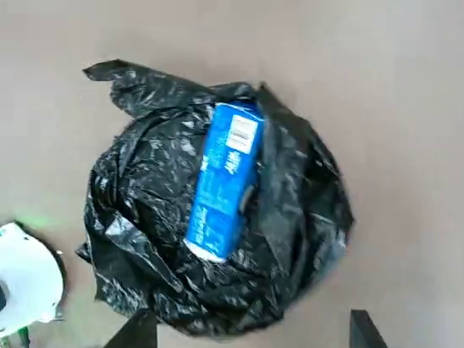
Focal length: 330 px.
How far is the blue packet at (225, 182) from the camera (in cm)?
38.8
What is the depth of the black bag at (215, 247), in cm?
42.5
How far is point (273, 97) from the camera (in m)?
0.346
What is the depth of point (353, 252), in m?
0.403
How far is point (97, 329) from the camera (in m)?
0.585
